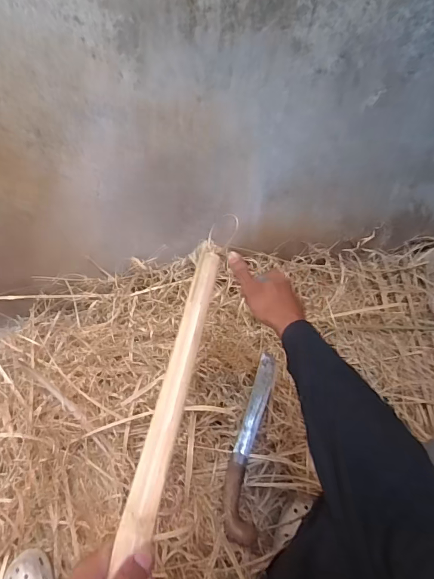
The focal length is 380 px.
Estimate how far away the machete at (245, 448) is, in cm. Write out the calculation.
Edges: (264, 353), (242, 546)
Real size ≈ 39.2 cm
Size in pixels = √((264 - 242)² + (546 - 353)²) = 194 px
Distance = focal length × real size / size in pixels = 380 × 39.2 / 194 = 76.8 cm
